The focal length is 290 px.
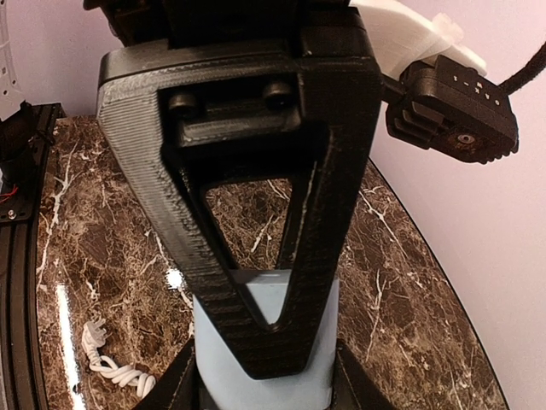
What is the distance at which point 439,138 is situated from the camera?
101 mm

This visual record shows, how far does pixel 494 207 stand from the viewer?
0.441m

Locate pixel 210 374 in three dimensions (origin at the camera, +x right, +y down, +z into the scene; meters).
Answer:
(-0.015, 0.047, 0.071)

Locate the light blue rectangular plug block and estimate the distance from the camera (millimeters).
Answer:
[311,367], 72 millimeters

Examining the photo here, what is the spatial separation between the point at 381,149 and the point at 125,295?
0.640m

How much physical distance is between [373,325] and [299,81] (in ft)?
1.464

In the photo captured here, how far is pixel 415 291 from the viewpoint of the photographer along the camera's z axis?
476 millimetres

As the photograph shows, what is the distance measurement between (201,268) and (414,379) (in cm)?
47.3

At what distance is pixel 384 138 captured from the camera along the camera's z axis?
0.673m

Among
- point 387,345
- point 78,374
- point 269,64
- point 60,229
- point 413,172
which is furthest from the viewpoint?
point 413,172

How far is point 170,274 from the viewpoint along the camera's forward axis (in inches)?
14.82

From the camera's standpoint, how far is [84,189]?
0.413 metres

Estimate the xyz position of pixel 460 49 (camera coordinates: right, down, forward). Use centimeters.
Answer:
(6.9, -5.5, 7.7)

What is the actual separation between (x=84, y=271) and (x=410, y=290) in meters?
0.532

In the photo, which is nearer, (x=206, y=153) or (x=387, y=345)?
(x=206, y=153)

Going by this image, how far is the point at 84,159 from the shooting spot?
1.469 feet

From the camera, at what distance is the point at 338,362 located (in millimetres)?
79

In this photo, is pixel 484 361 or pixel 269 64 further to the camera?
pixel 484 361
